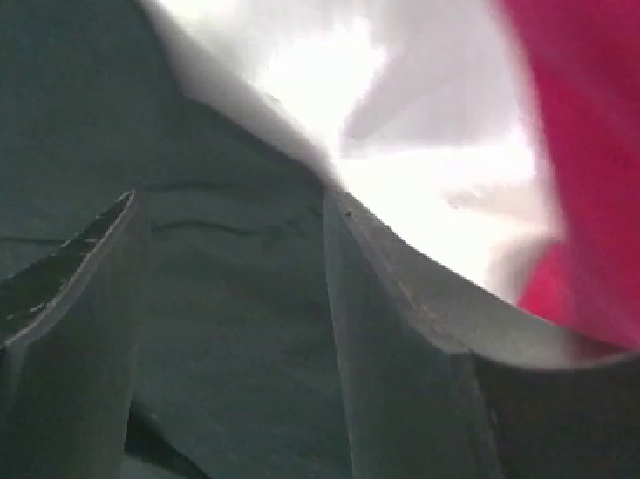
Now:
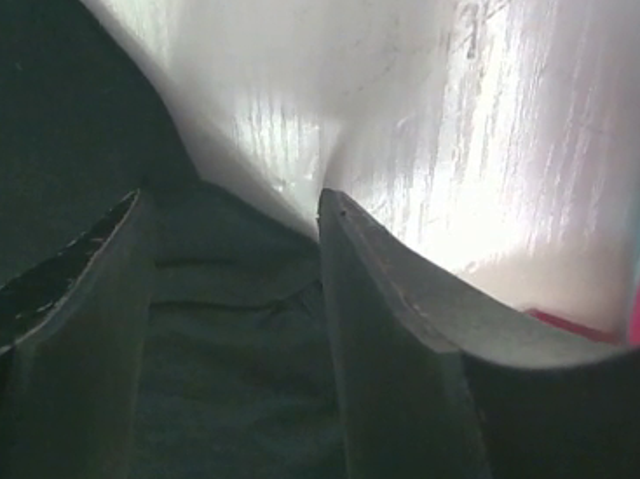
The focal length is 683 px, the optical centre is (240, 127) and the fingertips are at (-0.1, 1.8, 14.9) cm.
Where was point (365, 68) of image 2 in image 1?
out of view
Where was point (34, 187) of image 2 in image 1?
[53, 113]
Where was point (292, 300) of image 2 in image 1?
[289, 226]
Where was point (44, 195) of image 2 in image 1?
[63, 121]
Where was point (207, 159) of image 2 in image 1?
[198, 79]
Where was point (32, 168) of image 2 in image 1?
[50, 94]
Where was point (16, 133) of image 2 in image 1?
[32, 60]
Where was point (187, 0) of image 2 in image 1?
out of view
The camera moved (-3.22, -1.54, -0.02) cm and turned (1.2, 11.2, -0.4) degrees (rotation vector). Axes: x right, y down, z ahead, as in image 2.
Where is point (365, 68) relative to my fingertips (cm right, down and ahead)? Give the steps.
Same point in image 1: out of view, so can't triangulate
Depth ~ 13.5 cm
Right of the camera = (x - centre x) * depth / focal length = (365 - 240) * 13.5 / 683 = 2.5 cm
Down from the camera = (y - centre y) * depth / focal length = (68 - 127) * 13.5 / 683 = -1.2 cm
From the fingertips = (right, down, depth) - fingertips = (2.5, -1.2, 13.5) - (-0.1, 1.8, 14.9) = (2.6, -3.0, -1.4) cm
Between the fingers? no
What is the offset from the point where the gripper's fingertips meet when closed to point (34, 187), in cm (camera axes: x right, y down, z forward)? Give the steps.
Same point in image 1: (53, 113)
Lens distortion: small
Corrected for the turn = (53, 113) rotated by (-1.2, -11.2, 0.4) degrees = (-101, 125)
Parallax in x = -101 - 34 = -135 px
Pixels from centre = -101 - 240 = -341 px
Depth = (focal length * move right - pixels from centre * move ahead) / parallax = (683 * (-3.22) - (-341) * (-0.02)) / (-135) = (-2199.26 - 6.82) / (-135) = -2206.08 / (-135) = 16.3 cm
Right of the camera = (x - centre x) * depth / focal length = (34 - 240) * 16.3 / 683 = -4.9 cm
Down from the camera = (y - centre y) * depth / focal length = (187 - 127) * 16.3 / 683 = 1.4 cm
From the fingertips = (right, down, depth) - fingertips = (-4.9, 1.4, 16.3) - (-0.1, 1.8, 14.9) = (-4.8, -0.4, 1.4) cm
Between the fingers? maybe
